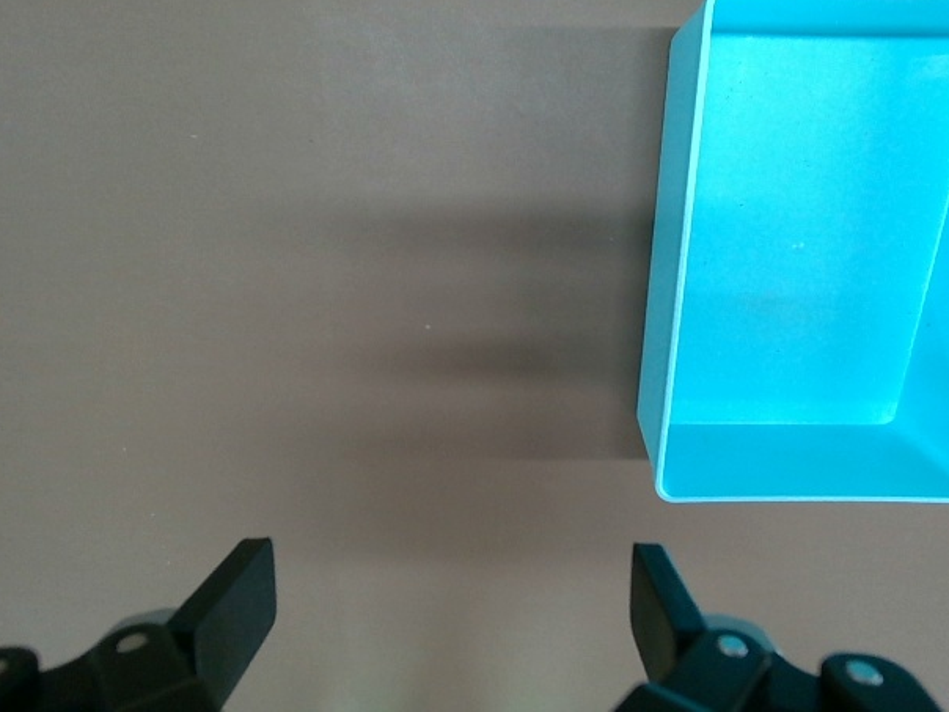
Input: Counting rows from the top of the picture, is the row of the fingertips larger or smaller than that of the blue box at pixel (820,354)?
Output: Larger.
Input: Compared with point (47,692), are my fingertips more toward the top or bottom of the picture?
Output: Top.
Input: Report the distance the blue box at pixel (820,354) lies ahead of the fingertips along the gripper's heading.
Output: Approximately 13.1 in.
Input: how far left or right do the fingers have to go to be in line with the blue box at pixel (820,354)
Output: Right 10.9 in.
